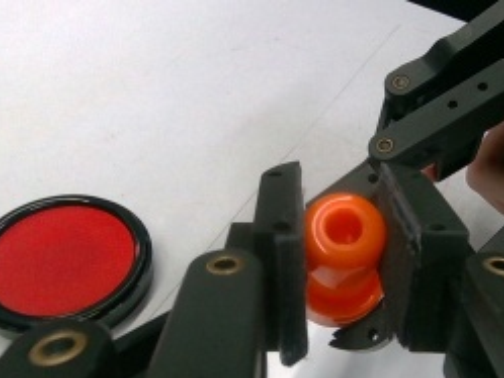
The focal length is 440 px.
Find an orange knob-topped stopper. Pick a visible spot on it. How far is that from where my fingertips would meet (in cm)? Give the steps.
Where the fingertips would meet: at (329, 223), depth ≈ 10.8 cm
Orange knob-topped stopper: at (343, 223), depth ≈ 10.3 cm
Ahead = object depth - fingertip depth = 10.3 - 10.8 = -0.5 cm
Right of the fingertips ≈ 0.3 cm
Down from the fingertips ≈ 0.0 cm
Distance = sqrt(ahead^2 + right^2 + down^2) = sqrt((-0.5)^2 + 0.3^2 + 0.0^2) = 0.6 cm
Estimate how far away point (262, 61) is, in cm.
31.8
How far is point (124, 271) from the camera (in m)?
0.179
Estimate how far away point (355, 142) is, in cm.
27.9
